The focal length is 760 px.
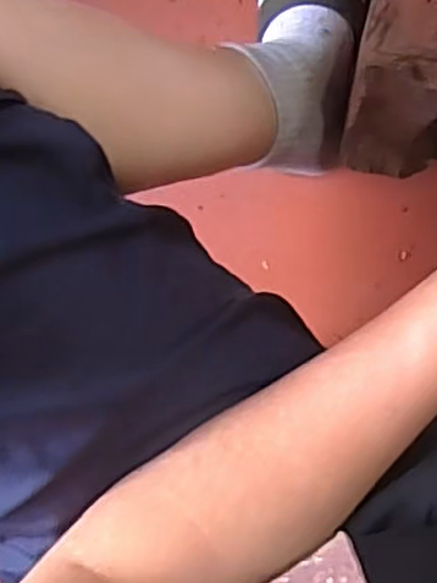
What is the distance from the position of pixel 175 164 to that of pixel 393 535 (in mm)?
201

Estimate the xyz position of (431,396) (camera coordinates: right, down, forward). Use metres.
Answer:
(0.089, 0.044, 0.316)

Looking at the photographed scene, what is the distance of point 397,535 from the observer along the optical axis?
31.6 centimetres

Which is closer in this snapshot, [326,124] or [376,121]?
[376,121]

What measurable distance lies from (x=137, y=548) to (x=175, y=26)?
427 mm

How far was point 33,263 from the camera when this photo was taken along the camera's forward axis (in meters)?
0.278

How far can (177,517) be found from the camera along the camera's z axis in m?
0.298

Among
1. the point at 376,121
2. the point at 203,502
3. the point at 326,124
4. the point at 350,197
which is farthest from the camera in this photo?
the point at 350,197

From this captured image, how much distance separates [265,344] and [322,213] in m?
0.246

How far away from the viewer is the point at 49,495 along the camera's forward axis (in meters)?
0.322

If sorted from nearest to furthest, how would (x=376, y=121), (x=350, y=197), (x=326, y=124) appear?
1. (x=376, y=121)
2. (x=326, y=124)
3. (x=350, y=197)

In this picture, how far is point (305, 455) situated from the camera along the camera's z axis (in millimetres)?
304

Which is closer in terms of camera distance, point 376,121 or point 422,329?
point 422,329

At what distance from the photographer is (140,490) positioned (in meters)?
0.310

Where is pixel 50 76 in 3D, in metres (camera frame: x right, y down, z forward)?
(-0.065, -0.084, 0.298)

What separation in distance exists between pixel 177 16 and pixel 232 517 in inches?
16.59

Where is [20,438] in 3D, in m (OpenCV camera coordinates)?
(-0.071, 0.052, 0.295)

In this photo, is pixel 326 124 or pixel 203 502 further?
pixel 326 124

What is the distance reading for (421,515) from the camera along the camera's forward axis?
1.028 ft

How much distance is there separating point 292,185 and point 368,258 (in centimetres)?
8.4

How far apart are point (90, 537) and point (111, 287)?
0.093 meters

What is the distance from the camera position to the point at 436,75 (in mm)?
417

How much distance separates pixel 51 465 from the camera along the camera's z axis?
0.303m
